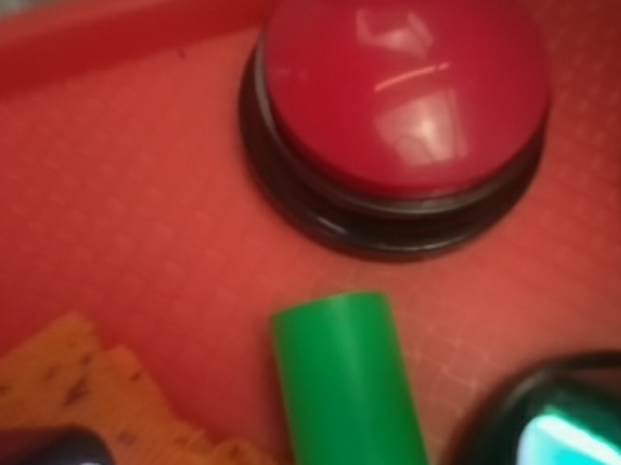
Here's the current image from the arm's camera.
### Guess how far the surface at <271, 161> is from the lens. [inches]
5.6

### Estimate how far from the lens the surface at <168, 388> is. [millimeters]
134

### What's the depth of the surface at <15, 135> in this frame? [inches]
6.2

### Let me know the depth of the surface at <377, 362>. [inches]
4.4

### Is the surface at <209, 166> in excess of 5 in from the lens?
Yes

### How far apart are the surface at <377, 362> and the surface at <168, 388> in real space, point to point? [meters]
0.057

